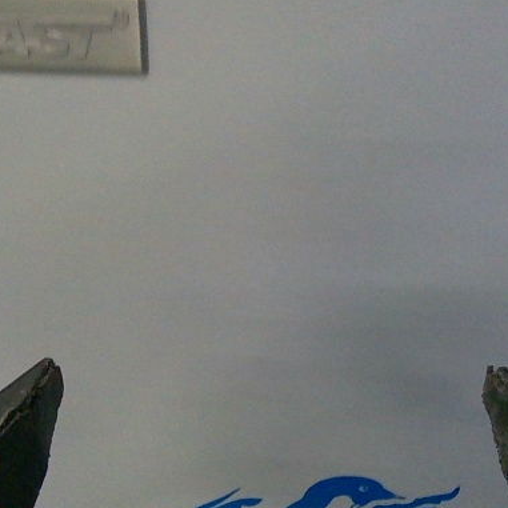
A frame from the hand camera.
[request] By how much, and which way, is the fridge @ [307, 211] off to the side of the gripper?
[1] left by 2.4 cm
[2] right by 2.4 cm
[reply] [2]
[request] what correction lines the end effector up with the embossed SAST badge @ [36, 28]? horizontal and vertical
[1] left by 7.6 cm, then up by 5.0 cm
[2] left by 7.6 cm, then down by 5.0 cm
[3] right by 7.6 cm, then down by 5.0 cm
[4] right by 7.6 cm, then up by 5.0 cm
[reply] [1]
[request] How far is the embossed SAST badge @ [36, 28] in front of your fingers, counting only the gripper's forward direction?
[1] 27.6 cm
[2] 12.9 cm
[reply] [2]
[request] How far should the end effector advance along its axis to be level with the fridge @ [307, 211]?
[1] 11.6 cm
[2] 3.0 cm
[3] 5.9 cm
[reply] [1]
